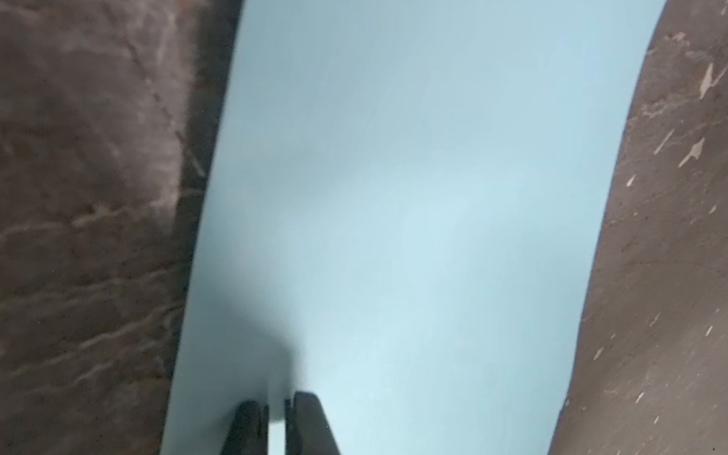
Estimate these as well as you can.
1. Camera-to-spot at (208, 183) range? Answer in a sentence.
It's roughly 6.8 cm from the lens.
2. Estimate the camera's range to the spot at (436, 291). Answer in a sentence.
The depth is 11.6 cm.
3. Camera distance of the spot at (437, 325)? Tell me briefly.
Around 12.3 cm.
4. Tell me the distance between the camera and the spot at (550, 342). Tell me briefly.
Roughly 17.0 cm from the viewpoint.
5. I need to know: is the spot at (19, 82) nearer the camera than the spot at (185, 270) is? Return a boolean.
True
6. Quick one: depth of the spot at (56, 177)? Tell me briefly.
Estimated at 5.4 cm.
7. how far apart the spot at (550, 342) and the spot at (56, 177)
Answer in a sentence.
They're about 14.7 cm apart.
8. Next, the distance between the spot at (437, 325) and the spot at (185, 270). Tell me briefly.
Around 6.5 cm.
